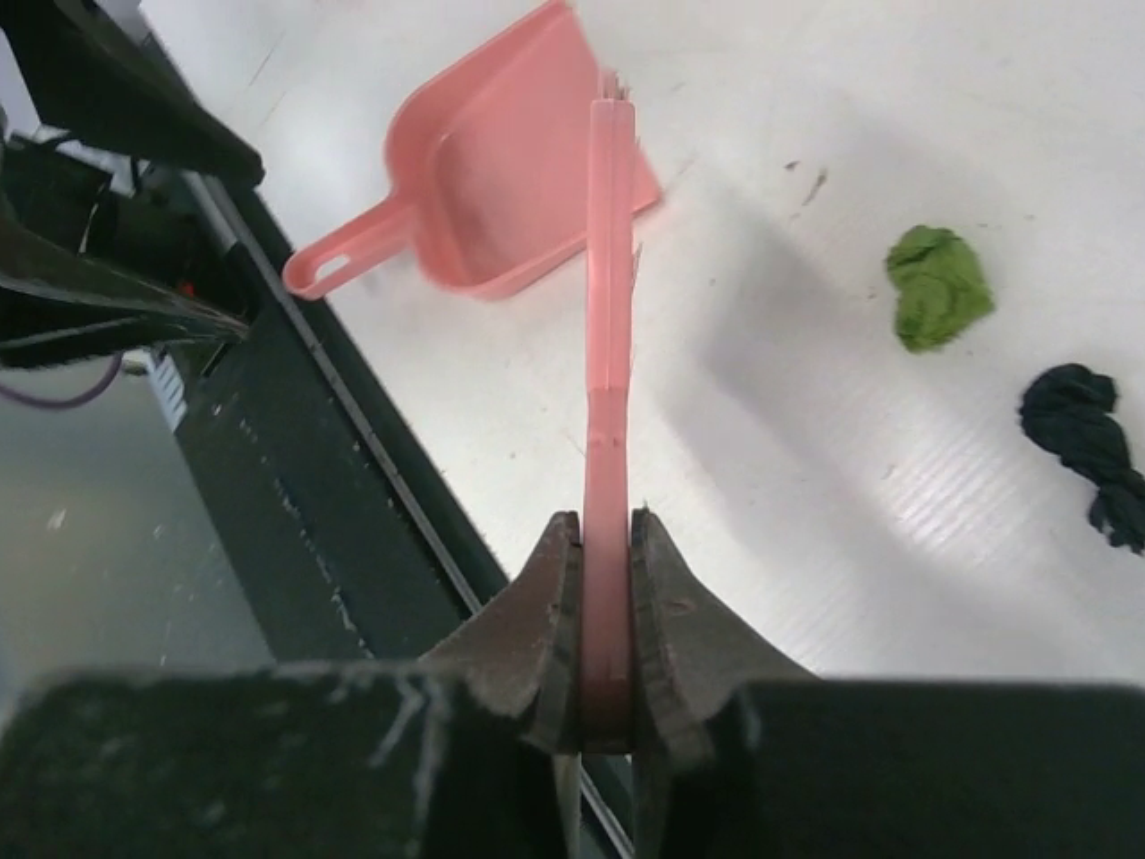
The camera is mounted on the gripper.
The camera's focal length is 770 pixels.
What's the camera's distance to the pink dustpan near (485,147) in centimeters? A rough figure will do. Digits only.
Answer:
43
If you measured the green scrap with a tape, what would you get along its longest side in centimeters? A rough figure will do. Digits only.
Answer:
4
